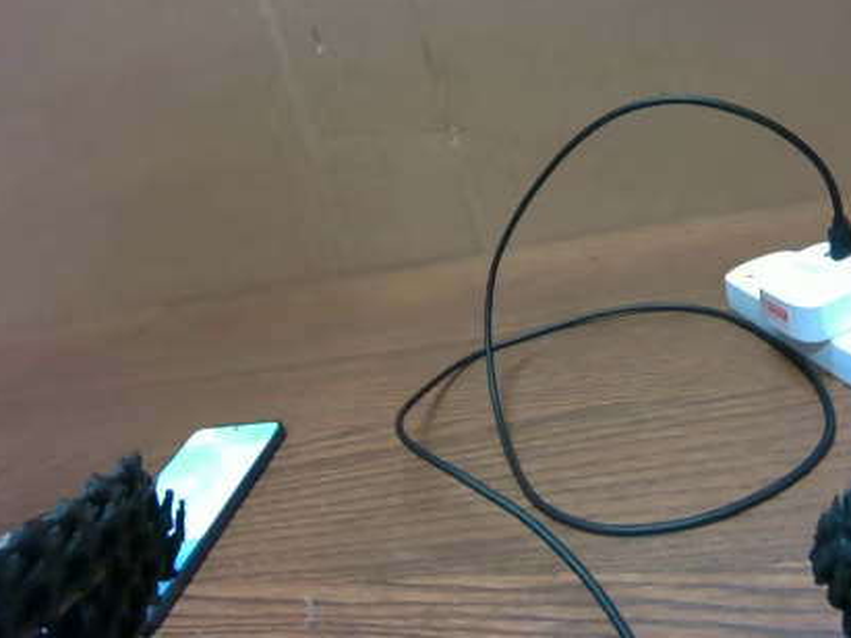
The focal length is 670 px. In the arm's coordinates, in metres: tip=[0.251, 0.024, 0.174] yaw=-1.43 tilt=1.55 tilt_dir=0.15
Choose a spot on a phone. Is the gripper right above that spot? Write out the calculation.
Phone: pixel (218, 462)
Going straight down, the gripper lands: below the picture
Offset right in the picture ≈ -0.246 m
Offset up in the picture ≈ 0.266 m
Picture right, in the arm's axes = (cos(yaw), sin(yaw)) = (cos(-1.43), sin(-1.43)) = (0.140, -0.990)
Picture up, in the arm's axes = (-sin(yaw), cos(yaw)) = (0.990, 0.140)
Move = offset right * picture right + offset up * picture up = -0.246 * (0.140, -0.990) + 0.266 * (0.990, 0.140) = (0.229, 0.281) m
New position = tip + move = (0.251, 0.024) + (0.229, 0.281) = (0.480, 0.305) m
Distance to move = sqrt(0.229^2 + 0.281^2) = 0.362 m
Lined up (within 0.02 m)? 0.362 >= 0.02, so no
